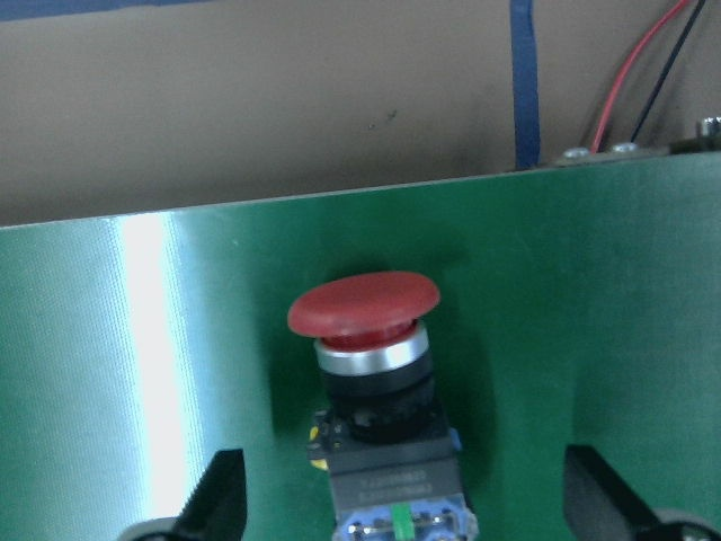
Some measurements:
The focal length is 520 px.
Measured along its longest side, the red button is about 4 centimeters.
